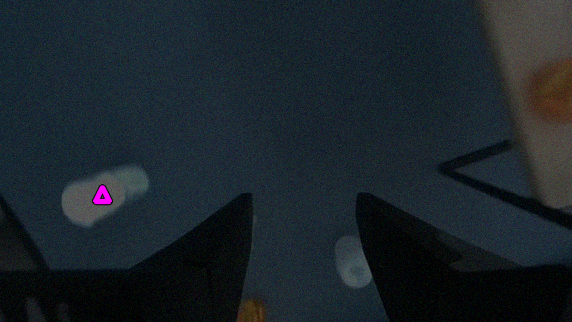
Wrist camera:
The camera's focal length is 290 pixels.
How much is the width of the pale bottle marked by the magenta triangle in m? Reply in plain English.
About 0.042 m, judging by the image.

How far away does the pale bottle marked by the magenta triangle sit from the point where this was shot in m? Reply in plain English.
Maybe 0.278 m.

